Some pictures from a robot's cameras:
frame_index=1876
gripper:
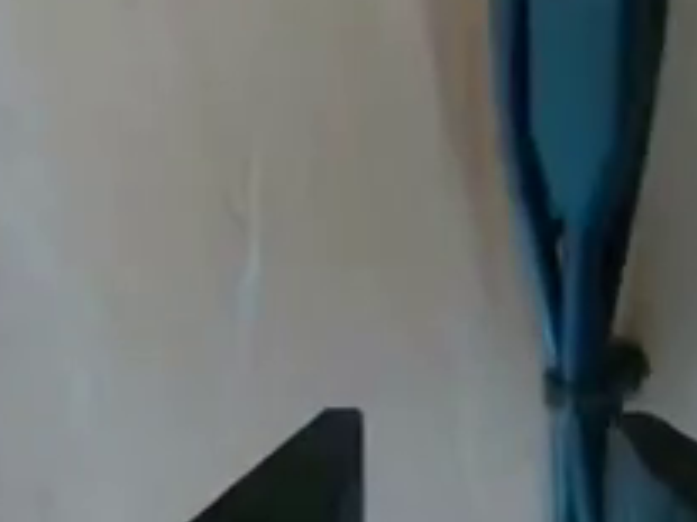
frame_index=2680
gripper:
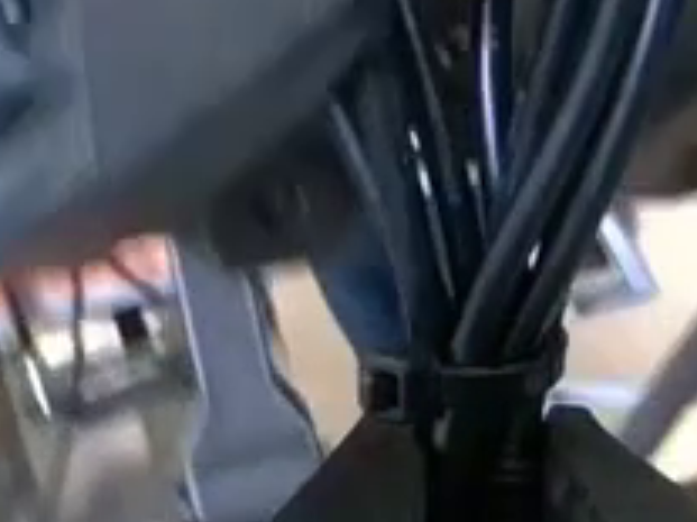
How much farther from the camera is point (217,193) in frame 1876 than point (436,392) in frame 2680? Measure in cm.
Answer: 4.9 centimeters.
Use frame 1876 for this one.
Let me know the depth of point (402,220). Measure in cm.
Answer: About 14.2 centimeters.
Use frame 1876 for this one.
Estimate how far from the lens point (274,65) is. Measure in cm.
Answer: About 13.9 centimeters.
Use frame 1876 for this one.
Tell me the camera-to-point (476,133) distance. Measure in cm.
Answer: About 14.0 centimeters.
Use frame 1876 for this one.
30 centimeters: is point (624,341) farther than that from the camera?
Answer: No.
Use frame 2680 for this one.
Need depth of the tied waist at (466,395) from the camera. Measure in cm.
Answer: About 9.2 centimeters.
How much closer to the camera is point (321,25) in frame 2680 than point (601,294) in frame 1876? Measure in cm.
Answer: 4.8 centimeters.
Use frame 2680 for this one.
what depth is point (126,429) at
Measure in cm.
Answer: About 274.6 centimeters.
